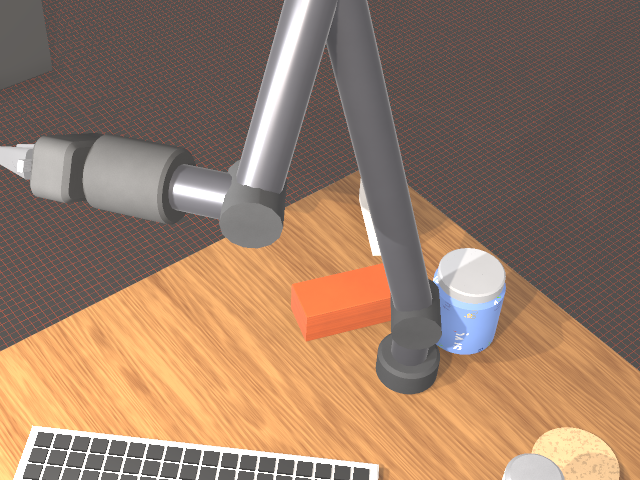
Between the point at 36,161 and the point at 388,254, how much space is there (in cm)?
34.0

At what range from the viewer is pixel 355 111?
88.3 centimetres

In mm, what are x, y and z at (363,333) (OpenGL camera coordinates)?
(50, -107, -1194)

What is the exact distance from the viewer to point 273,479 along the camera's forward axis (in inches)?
40.78

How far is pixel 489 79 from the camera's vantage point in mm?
2719

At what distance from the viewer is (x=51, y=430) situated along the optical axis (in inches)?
41.93

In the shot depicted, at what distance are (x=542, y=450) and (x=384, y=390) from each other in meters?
0.18

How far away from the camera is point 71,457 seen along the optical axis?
40.94 inches

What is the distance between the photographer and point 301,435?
109.1cm

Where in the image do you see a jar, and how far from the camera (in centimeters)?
[469, 299], 111.1 centimeters

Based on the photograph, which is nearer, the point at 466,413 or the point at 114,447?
the point at 114,447

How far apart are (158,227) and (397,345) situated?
125.0 centimetres

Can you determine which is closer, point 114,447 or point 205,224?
point 114,447

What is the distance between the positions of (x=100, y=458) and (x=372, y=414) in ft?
0.94

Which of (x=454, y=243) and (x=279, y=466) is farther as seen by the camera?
(x=454, y=243)

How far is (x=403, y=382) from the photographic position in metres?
1.12

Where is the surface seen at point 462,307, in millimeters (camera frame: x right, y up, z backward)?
(153, -73, -1119)

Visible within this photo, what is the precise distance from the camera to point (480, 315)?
1.13 meters
